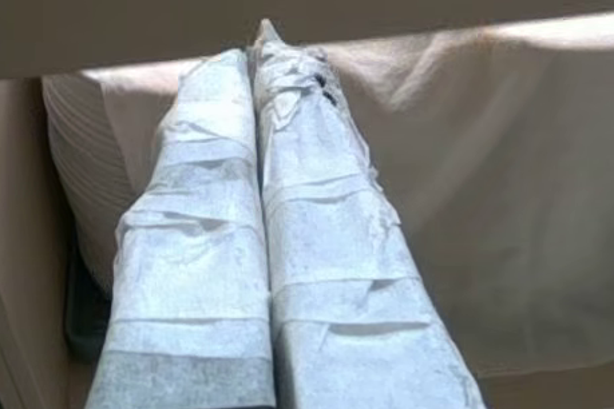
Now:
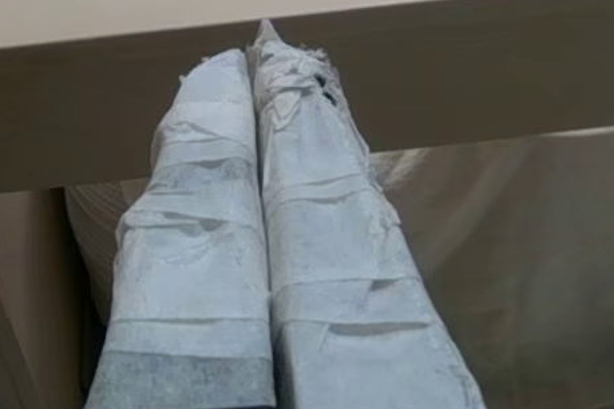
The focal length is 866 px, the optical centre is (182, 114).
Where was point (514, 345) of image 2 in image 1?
[527, 288]
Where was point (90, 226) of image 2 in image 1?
[70, 152]
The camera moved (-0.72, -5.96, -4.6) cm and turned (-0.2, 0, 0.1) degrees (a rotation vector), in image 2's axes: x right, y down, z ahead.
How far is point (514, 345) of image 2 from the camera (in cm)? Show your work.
Same point in image 1: (527, 288)
Lens distortion: small
Without the rotation = (527, 288) rotated by (0.2, 0, -0.1) degrees = (527, 284)
Parallax in y = 284 - 345 = -61 px
Pixels from centre = 284 - 114 = 170 px
Depth = (focal length * move down - pixels from centre * move ahead) / parallax = (866 * (-5.96) - 170 * (-4.6)) / (-61) = (-5161.36 - (-782)) / (-61) = -4379.36 / (-61) = 71.8 cm
